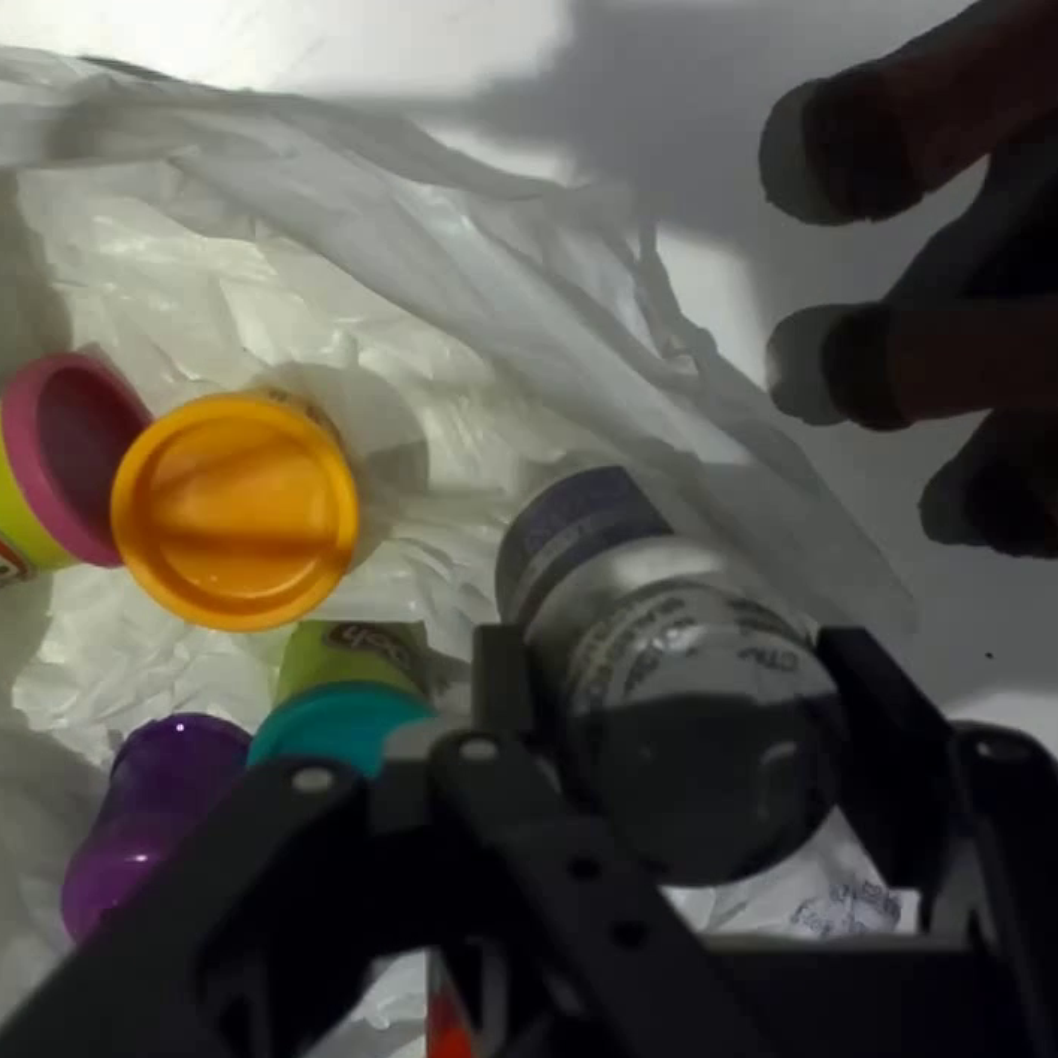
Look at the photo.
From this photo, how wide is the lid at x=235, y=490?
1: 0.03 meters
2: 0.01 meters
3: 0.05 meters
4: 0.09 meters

3: 0.05 meters

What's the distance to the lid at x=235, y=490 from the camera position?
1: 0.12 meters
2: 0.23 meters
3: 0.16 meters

2: 0.23 meters

